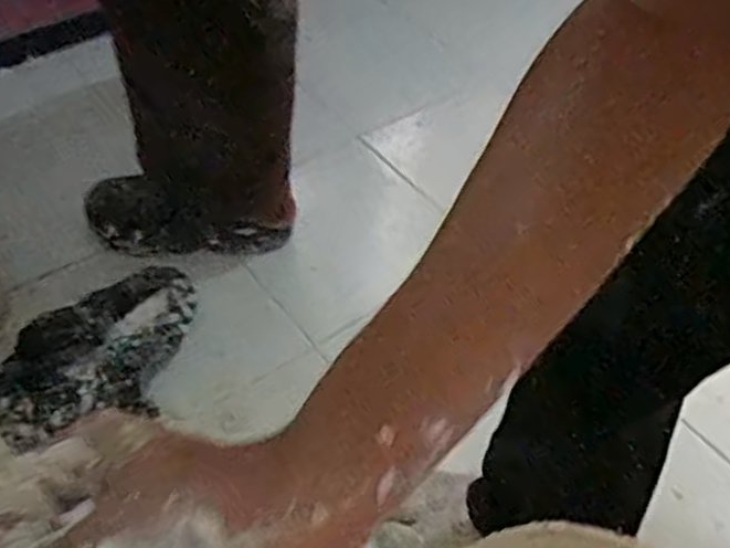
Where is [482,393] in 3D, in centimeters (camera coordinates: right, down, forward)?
(4.0, 4.1, 27.6)

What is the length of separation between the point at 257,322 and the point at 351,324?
0.128 m

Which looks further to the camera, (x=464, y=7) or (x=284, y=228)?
(x=464, y=7)

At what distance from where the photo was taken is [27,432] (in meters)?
0.840

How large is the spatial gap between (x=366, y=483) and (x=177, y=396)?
0.732 meters

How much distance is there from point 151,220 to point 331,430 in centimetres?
89.9

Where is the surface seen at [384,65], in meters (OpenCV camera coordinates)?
(0.045, -0.475, 1.829)

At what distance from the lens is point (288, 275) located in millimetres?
1121

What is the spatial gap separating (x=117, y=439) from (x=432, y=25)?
1705mm

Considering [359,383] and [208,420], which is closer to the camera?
[359,383]

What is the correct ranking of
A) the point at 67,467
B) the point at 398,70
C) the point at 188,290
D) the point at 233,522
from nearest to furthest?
1. the point at 233,522
2. the point at 67,467
3. the point at 188,290
4. the point at 398,70

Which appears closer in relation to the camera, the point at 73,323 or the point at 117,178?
the point at 73,323

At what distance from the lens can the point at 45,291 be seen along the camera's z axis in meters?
1.055

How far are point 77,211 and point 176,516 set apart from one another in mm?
881

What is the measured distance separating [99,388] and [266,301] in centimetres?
28.9

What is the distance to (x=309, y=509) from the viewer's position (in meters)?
0.243

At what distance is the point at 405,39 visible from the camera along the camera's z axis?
5.894 ft

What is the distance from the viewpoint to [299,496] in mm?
245

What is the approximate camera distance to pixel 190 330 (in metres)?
1.006

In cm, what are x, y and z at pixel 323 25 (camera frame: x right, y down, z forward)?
(-8.9, -52.6, 169.0)

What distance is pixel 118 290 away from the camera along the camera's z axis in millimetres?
977

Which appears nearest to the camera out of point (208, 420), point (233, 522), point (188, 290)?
point (233, 522)

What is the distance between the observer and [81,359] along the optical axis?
36.42 inches
